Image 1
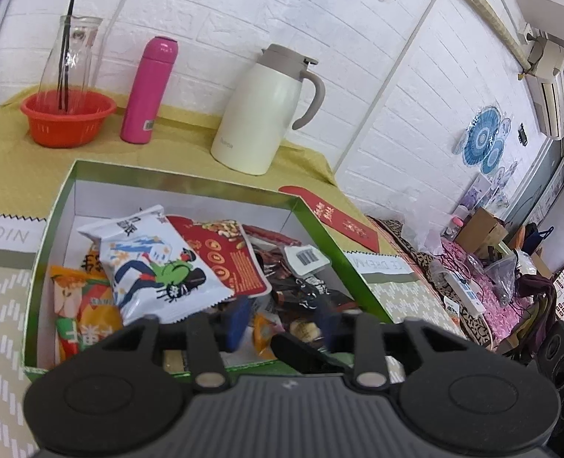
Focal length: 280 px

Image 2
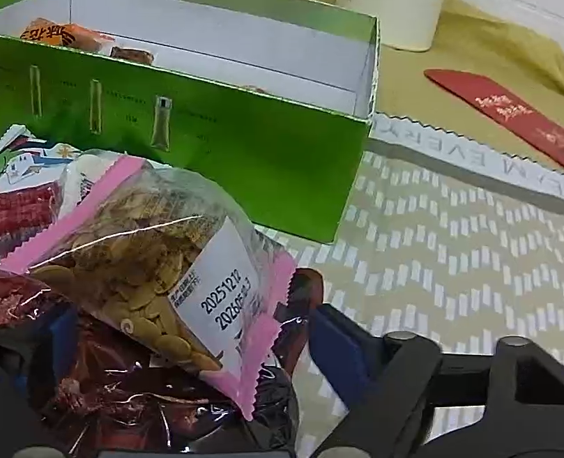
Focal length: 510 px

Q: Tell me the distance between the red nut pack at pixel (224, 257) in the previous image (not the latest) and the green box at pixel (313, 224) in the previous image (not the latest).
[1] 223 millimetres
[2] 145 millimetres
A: [2]
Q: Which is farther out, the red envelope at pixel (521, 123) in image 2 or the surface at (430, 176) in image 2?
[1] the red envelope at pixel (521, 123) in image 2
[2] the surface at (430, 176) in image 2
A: [1]
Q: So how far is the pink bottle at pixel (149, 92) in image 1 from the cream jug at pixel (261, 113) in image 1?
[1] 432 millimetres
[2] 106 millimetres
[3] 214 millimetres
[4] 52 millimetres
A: [3]
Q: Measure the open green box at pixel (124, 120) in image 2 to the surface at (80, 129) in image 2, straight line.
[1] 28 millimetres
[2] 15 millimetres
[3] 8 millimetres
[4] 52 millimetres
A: [1]
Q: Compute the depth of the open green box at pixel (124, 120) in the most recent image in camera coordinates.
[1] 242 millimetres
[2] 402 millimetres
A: [1]
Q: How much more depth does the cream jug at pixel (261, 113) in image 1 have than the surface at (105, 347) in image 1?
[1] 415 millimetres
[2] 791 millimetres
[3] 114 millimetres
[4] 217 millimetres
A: [1]
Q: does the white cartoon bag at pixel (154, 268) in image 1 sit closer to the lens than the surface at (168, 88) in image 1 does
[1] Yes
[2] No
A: [1]
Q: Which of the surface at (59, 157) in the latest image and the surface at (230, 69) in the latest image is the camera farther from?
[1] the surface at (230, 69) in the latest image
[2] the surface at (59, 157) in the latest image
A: [1]
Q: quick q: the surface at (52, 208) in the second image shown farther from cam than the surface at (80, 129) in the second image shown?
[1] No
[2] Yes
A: [1]
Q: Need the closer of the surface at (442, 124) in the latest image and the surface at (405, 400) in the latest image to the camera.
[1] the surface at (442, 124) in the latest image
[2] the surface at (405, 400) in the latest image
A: [2]
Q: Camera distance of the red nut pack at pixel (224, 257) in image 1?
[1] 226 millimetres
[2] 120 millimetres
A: [1]
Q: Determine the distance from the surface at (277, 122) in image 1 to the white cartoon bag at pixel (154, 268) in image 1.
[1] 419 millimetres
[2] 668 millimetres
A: [1]
